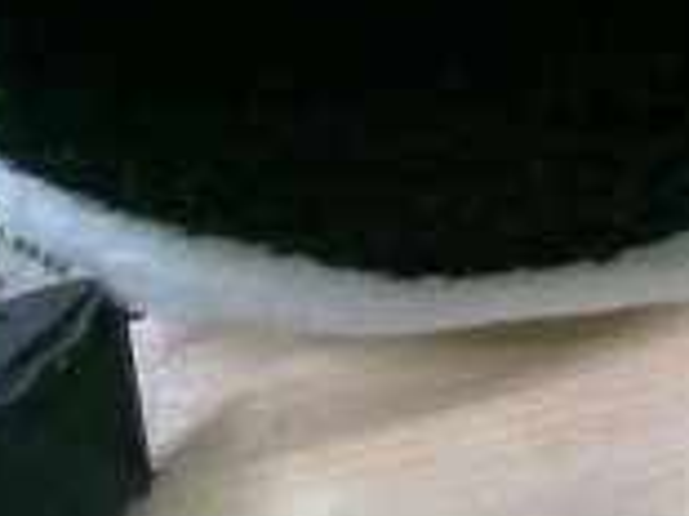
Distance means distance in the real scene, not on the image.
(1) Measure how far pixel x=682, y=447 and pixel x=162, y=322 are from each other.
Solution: 0.063 metres.
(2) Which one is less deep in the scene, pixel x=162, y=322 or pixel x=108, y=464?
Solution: Pixel x=108, y=464.
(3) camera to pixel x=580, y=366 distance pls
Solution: 0.109 metres.
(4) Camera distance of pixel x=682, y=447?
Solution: 0.104 metres.
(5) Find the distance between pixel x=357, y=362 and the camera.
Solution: 0.114 metres.
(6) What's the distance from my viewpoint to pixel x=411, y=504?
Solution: 0.106 metres.
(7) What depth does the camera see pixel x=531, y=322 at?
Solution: 0.112 metres.
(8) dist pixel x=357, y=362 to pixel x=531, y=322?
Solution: 0.021 metres.
